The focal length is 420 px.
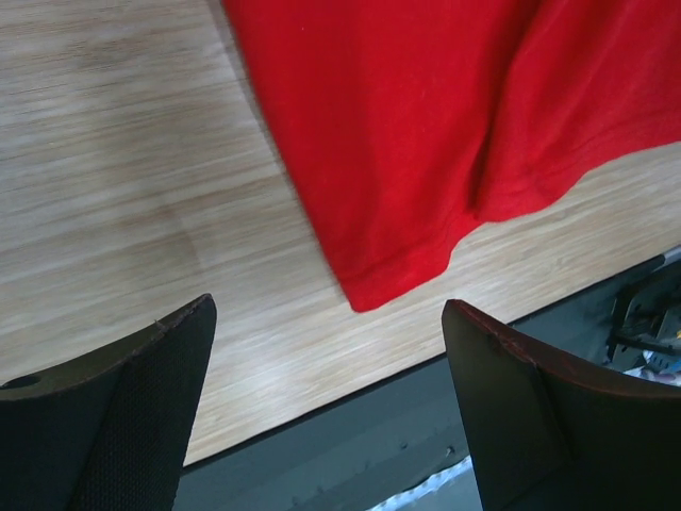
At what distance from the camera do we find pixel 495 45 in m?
0.16

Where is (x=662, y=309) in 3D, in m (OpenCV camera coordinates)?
(0.239, 0.038, 0.307)

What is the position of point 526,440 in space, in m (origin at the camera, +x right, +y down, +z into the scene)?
(0.039, 0.039, 0.088)

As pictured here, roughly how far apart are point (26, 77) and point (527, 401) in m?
0.15

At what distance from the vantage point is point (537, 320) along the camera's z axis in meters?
0.26

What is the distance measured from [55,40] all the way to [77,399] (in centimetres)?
9.6

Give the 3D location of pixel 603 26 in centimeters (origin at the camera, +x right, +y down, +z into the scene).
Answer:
(11.2, -9.9, 17.6)

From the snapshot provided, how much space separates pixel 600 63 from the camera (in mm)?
184

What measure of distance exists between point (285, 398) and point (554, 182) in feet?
0.55

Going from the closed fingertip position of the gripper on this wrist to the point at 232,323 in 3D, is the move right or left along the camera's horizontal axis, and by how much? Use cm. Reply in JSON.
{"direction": "left", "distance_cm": 4.2}

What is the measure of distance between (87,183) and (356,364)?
14.5 cm

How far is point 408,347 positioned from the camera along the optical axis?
8.86 inches

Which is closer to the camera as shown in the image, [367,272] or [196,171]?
[196,171]

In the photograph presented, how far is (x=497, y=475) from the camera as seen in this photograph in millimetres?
104

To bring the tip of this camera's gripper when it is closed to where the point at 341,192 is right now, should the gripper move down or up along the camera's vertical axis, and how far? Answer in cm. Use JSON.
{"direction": "up", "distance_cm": 4.3}

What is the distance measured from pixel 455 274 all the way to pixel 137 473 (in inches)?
6.52

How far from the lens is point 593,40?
178mm

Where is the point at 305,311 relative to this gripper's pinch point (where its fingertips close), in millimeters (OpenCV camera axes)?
(-12, 5, 36)

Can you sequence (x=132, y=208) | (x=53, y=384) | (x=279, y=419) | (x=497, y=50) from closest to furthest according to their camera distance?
(x=53, y=384) → (x=132, y=208) → (x=497, y=50) → (x=279, y=419)

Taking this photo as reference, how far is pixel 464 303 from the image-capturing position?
0.14 metres

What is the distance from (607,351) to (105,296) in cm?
34.3

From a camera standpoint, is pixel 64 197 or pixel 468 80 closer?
pixel 64 197

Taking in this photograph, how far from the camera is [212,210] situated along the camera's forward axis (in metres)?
0.15

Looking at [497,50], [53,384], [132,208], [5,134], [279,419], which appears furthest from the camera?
[279,419]

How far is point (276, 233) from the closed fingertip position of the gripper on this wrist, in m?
0.04

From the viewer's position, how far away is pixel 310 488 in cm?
24.2

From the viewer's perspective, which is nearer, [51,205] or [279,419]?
[51,205]
